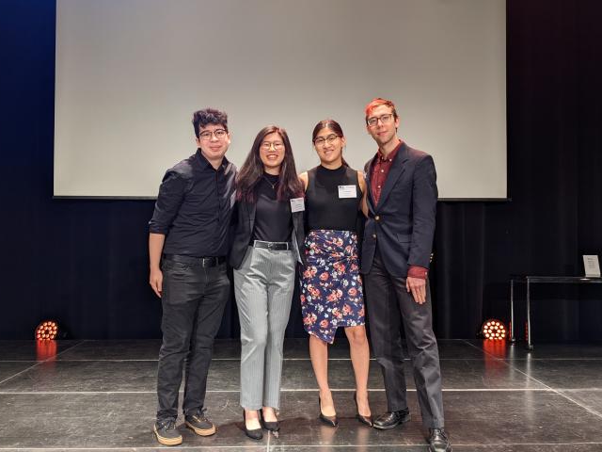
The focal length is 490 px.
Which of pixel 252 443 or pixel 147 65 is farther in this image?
pixel 147 65

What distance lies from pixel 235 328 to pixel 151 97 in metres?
2.25

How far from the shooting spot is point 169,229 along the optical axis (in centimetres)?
221

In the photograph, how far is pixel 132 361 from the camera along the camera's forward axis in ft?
12.2

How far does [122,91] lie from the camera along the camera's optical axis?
438 cm

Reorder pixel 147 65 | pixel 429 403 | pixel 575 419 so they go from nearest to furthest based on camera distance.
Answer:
1. pixel 429 403
2. pixel 575 419
3. pixel 147 65

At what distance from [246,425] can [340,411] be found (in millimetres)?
577

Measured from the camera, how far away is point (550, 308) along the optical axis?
15.6 feet

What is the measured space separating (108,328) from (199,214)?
2.95 metres

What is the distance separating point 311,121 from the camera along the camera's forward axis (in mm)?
4424

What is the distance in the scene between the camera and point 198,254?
2162mm

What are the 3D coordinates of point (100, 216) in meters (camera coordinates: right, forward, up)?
(-1.89, 4.60, 0.09)

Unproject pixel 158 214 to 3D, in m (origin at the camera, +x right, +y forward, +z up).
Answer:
(-0.63, 2.17, 0.05)

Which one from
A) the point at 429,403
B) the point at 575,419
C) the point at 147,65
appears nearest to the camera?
the point at 429,403

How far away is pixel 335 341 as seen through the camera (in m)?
4.54

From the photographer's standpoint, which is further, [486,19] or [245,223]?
[486,19]

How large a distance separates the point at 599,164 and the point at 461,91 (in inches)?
63.2

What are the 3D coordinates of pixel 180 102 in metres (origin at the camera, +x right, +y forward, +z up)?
(-1.08, 4.38, 1.10)

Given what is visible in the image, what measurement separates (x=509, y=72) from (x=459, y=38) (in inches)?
26.5

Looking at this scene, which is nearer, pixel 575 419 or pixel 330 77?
pixel 575 419

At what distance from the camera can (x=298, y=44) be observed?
4426 mm

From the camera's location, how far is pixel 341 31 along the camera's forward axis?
442cm

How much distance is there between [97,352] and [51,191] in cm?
164
